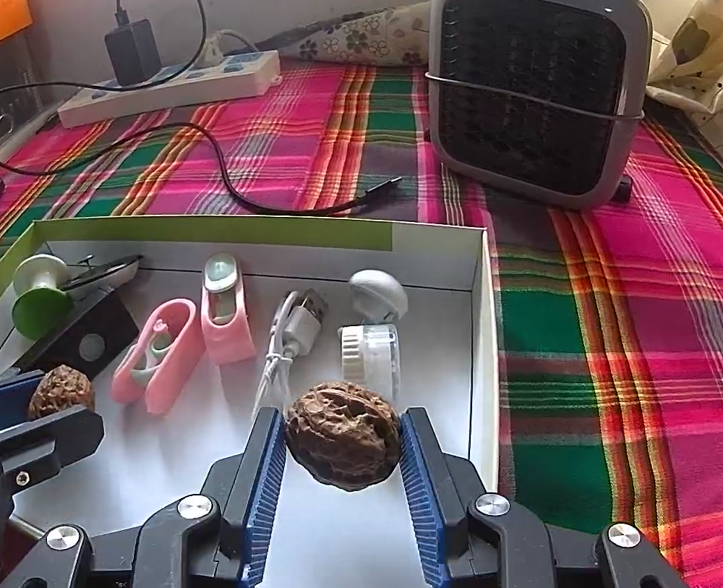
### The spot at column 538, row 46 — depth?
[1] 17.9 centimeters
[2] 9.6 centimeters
1

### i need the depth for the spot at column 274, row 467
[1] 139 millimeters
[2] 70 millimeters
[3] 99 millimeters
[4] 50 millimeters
3

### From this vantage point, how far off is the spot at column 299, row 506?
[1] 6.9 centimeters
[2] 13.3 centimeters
2

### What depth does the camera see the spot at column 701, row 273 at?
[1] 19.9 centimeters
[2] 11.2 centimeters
1

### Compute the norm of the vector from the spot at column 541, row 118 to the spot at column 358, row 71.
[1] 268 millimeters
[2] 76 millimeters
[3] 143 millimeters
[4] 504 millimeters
1

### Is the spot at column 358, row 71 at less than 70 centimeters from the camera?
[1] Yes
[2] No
1

